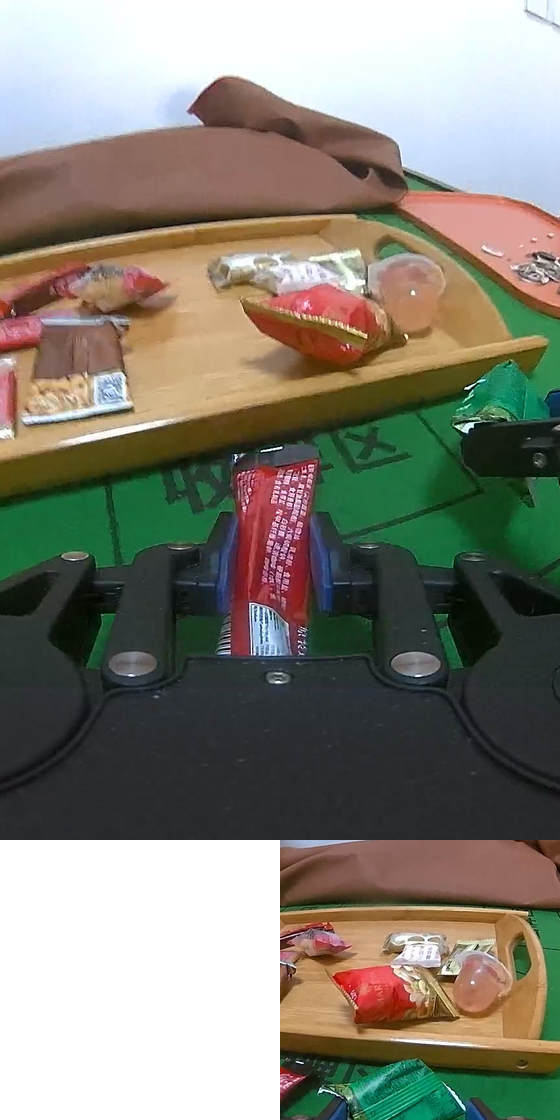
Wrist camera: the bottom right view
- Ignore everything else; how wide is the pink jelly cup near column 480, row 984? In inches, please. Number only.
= 1.7
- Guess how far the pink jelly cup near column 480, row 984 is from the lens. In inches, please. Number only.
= 9.6
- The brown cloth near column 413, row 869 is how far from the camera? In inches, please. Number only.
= 19.5
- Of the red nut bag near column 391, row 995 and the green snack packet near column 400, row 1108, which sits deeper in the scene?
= red nut bag
